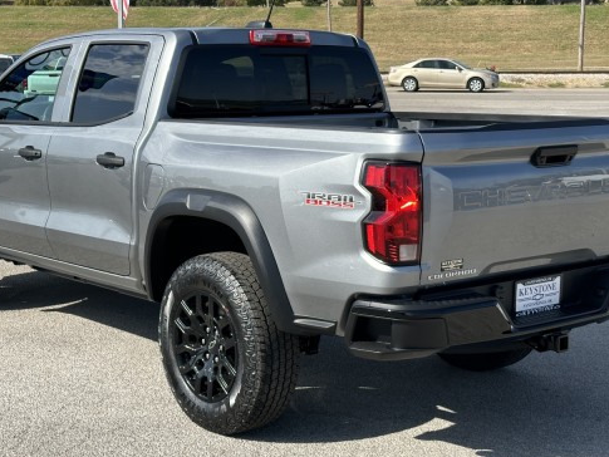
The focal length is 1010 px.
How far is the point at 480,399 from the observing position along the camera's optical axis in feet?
17.8

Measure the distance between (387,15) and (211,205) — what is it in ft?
243

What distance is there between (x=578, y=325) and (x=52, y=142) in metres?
3.07

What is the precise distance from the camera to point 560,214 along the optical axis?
4541 mm

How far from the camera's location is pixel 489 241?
430 cm

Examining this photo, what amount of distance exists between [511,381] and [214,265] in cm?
202

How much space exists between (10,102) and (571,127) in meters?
3.56

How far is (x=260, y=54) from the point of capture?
568 centimetres

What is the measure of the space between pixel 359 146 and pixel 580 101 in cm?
2914

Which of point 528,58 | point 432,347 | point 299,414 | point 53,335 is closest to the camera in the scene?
point 432,347

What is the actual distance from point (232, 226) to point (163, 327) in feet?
2.56

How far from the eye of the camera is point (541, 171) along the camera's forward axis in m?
4.44

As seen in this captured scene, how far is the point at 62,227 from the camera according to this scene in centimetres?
573

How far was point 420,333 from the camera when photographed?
405 cm

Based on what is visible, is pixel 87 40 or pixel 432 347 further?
pixel 87 40

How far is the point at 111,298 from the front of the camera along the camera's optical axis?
757cm

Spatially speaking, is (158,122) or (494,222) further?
(158,122)

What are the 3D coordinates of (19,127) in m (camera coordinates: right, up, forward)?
(-1.74, 0.62, 6.11)

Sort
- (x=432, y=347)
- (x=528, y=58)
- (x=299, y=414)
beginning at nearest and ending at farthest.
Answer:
(x=432, y=347)
(x=299, y=414)
(x=528, y=58)

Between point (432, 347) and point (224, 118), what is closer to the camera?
point (432, 347)

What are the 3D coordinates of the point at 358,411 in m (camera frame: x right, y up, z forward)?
(0.28, -0.93, 5.19)

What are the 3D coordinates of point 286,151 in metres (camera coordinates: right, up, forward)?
(-0.08, 0.34, 4.43)

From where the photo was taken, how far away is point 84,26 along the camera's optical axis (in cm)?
7234
